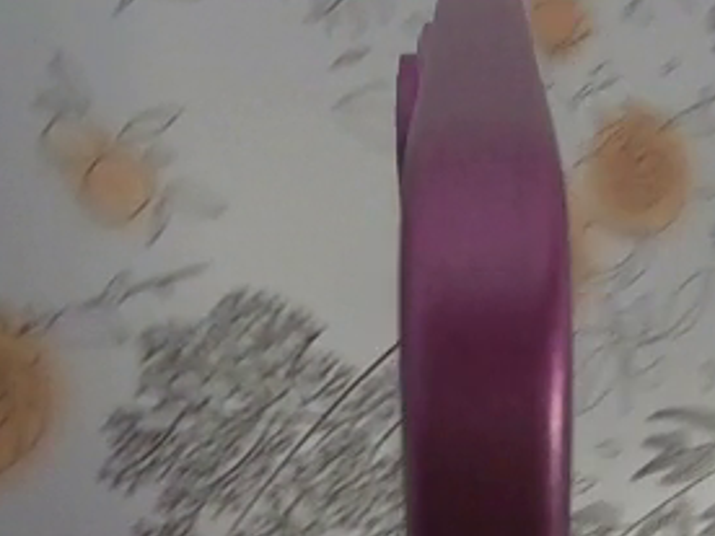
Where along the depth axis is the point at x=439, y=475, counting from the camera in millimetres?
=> about 61 millimeters
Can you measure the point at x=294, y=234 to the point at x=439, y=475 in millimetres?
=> about 147 millimeters
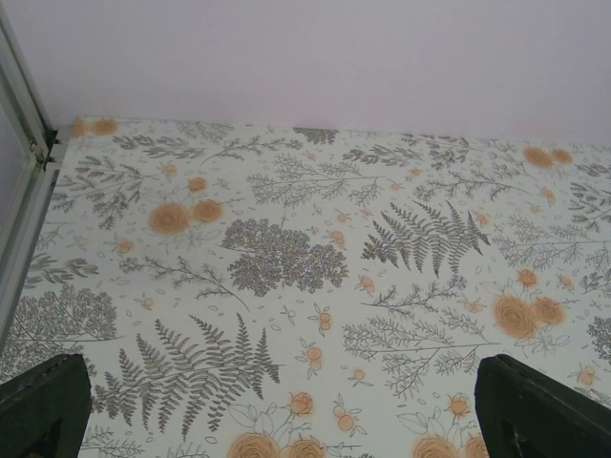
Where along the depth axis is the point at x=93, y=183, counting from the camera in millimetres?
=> about 427 millimeters
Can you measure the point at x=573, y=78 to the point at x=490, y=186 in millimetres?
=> about 161 millimeters
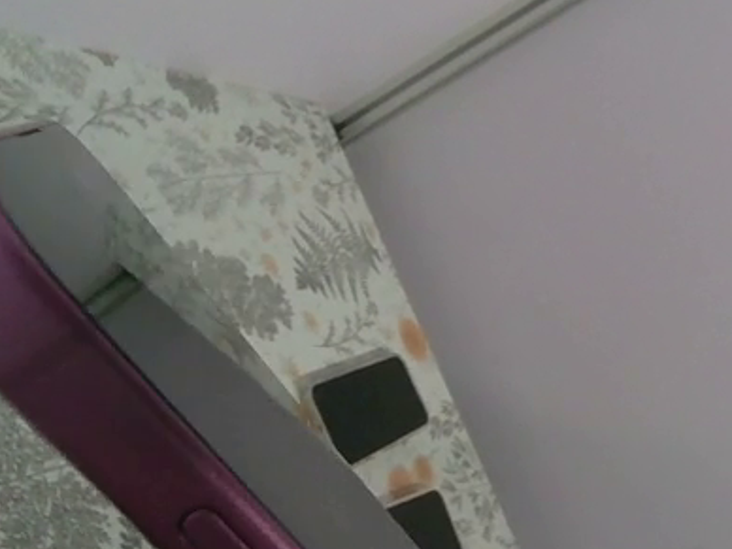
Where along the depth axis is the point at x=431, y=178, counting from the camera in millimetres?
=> about 897 millimeters
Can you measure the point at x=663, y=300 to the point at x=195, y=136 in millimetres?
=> about 456 millimeters
